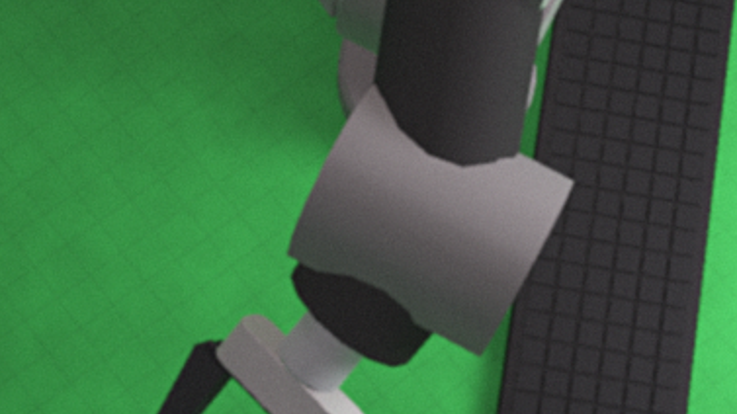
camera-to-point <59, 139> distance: 41.2 inches
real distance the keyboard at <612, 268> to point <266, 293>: 9.5 inches
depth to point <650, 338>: 39.9 inches
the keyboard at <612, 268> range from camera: 40.5 inches
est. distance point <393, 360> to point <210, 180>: 12.2 inches
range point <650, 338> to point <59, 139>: 17.2 inches
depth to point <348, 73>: 40.8 inches
